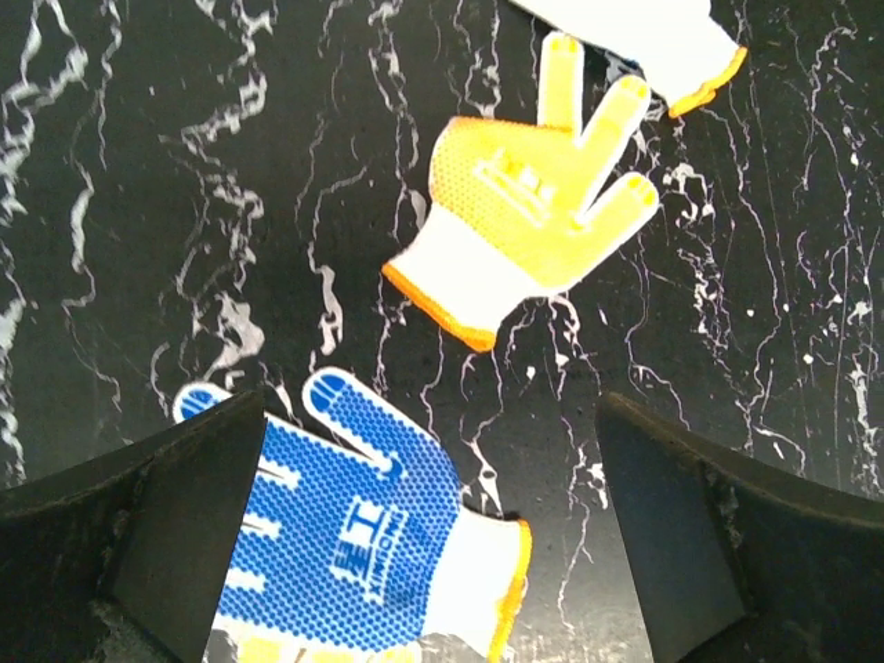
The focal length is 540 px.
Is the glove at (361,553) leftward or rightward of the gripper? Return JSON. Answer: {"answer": "left"}
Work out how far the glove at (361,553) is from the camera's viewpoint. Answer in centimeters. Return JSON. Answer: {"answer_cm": 29.2}
